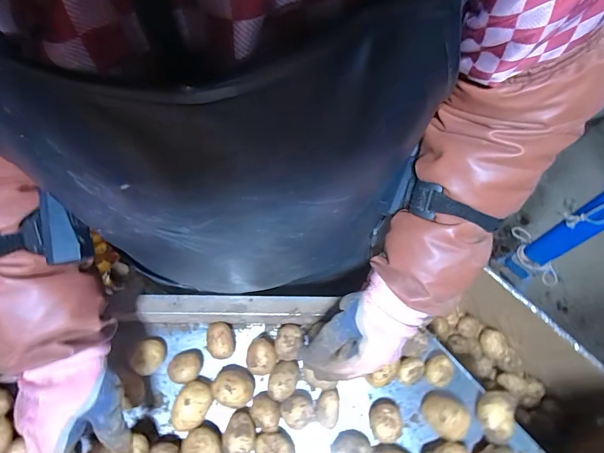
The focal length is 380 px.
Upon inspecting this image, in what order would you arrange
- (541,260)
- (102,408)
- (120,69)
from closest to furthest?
(120,69) → (102,408) → (541,260)

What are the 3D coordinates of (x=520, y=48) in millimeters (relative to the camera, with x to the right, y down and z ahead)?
(130, -106, 224)

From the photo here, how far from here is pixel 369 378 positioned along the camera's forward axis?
0.473 metres

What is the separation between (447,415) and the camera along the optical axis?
446 millimetres

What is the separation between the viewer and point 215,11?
0.436ft

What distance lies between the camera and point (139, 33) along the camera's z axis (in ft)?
0.479

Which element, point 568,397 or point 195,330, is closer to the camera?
point 195,330

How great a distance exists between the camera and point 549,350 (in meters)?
0.683

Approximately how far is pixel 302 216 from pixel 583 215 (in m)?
0.715

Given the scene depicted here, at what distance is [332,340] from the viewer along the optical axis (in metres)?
0.398

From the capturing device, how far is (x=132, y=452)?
0.409 m

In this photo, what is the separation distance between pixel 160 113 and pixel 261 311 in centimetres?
35.8

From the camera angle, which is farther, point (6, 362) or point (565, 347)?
point (565, 347)

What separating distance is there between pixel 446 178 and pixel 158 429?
1.474 feet

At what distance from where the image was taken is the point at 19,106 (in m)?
0.175

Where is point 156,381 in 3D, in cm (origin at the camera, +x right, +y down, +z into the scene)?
(-19.2, 20.3, 49.6)

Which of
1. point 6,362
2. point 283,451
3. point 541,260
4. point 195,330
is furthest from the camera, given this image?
point 541,260

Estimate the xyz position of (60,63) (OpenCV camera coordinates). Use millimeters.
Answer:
(-91, -61, 142)

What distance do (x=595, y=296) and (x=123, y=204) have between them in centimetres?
171.9

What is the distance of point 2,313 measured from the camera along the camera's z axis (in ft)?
1.054

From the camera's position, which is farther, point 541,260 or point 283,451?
point 541,260

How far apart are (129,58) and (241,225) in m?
0.122

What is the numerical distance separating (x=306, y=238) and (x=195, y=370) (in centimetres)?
28.0
